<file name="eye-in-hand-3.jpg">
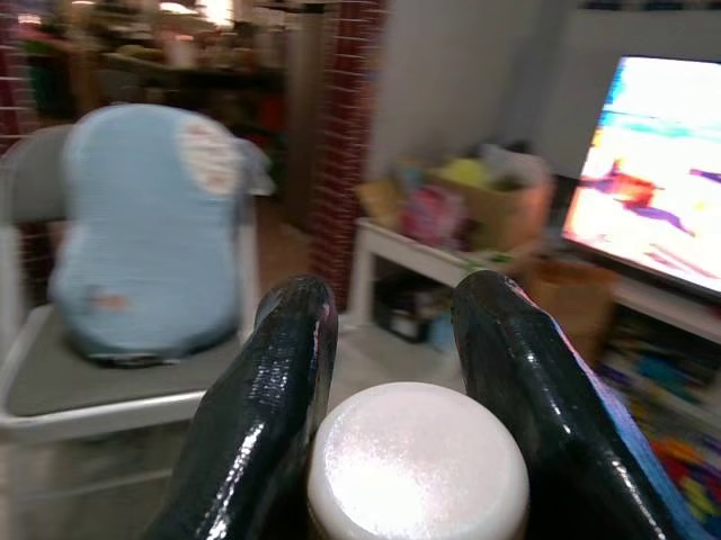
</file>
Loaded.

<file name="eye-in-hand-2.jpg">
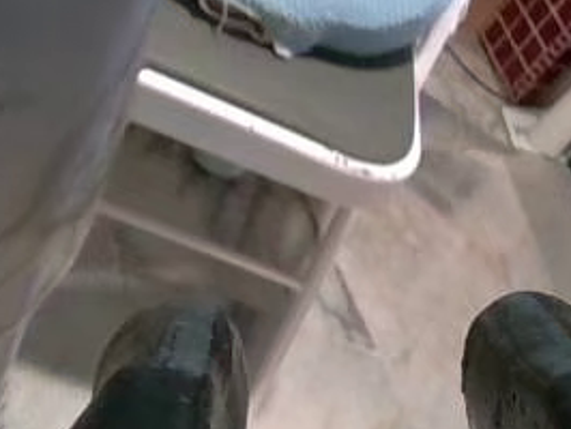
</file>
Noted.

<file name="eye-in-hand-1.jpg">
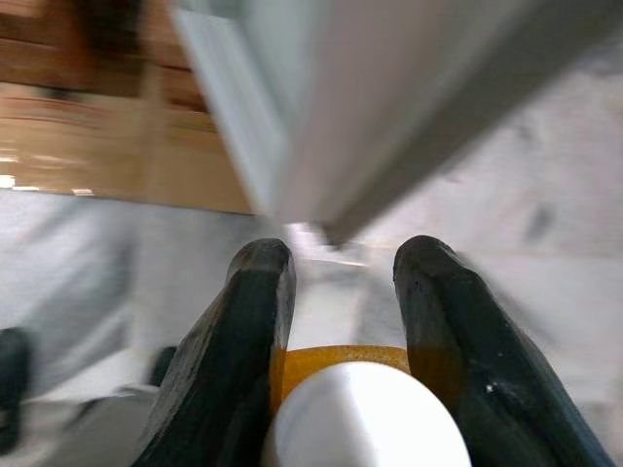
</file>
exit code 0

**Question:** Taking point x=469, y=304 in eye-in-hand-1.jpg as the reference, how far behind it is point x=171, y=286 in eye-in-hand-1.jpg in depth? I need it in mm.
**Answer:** My estimate is 626 mm.

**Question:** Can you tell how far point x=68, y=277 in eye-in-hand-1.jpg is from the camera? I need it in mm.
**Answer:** I'd say 669 mm.

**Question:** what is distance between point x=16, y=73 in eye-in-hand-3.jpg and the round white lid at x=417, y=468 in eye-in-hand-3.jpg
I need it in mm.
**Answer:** 1082 mm or so.

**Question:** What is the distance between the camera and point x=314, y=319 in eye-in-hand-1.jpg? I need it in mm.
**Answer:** Point x=314, y=319 in eye-in-hand-1.jpg sits about 727 mm away.

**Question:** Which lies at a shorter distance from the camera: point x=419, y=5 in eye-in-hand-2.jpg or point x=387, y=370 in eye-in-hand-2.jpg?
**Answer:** That would be point x=419, y=5 in eye-in-hand-2.jpg.

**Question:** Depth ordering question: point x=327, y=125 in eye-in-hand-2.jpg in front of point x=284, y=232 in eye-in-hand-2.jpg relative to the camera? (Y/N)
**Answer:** Y

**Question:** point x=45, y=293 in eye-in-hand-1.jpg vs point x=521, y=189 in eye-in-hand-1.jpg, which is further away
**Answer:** Point x=521, y=189 in eye-in-hand-1.jpg.

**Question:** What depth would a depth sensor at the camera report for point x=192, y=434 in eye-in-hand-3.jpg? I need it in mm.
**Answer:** It's about 58 mm away.

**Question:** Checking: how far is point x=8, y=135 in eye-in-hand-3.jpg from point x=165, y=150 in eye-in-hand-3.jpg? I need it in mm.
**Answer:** Best guess: 311 mm.

